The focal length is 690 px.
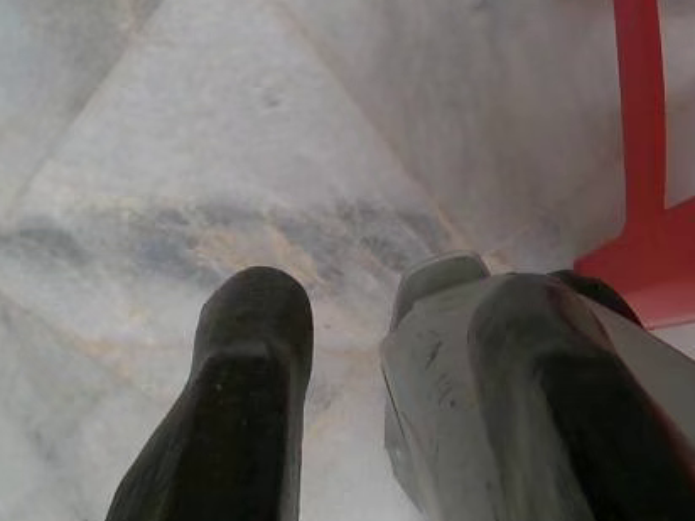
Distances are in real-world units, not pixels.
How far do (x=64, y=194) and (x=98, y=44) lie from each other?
0.127 m

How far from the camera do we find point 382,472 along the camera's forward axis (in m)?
0.536

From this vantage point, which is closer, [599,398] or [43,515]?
[599,398]

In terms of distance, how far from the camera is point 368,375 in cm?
54.3

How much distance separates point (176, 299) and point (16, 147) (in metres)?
0.185

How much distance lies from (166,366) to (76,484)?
0.121 metres

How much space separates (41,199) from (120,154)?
7.6cm

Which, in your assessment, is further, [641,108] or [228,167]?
[228,167]

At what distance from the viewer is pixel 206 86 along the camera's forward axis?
1.838ft

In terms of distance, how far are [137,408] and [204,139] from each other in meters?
0.226

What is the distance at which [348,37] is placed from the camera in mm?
557

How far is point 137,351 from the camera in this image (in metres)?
0.552

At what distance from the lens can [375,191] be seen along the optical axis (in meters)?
0.550

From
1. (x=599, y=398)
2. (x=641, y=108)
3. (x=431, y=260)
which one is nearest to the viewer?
(x=599, y=398)

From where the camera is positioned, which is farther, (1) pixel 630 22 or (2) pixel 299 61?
(2) pixel 299 61

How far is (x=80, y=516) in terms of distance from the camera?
546 mm

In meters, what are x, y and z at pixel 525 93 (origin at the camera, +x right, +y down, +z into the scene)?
(0.143, -0.133, 0.548)

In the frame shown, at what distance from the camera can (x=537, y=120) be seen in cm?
54.7

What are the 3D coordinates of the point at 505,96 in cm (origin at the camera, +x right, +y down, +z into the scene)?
(12.7, -13.1, 54.9)

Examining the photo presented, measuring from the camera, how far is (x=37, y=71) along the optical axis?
568mm

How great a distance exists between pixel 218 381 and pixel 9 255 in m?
0.560

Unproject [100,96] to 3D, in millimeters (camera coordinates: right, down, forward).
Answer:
(-203, -134, 564)

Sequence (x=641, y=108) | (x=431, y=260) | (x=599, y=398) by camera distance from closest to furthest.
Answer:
(x=599, y=398), (x=641, y=108), (x=431, y=260)
